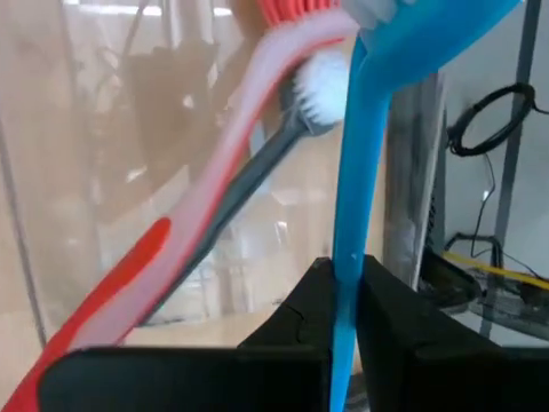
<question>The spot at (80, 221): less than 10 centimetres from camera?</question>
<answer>No.</answer>
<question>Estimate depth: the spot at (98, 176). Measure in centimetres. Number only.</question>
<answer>21.1</answer>
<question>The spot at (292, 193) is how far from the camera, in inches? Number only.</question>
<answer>9.8</answer>
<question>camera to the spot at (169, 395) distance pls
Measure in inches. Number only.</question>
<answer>1.4</answer>
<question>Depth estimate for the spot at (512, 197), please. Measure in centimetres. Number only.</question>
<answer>147.8</answer>
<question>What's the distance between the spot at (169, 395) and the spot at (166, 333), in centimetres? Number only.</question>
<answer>23.2</answer>
